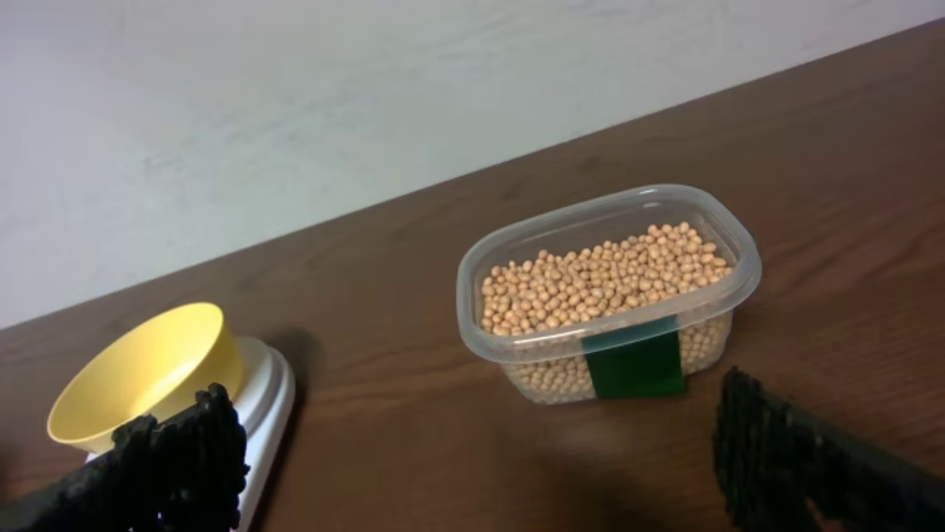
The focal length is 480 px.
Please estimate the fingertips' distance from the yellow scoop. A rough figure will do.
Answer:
355 millimeters.
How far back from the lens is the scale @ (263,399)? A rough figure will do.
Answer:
333 millimeters.
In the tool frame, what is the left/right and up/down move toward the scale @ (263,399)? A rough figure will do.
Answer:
144 millimeters left, 153 millimeters down.
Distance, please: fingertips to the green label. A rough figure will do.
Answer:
180 millimeters.
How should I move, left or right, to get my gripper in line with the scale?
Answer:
Left.
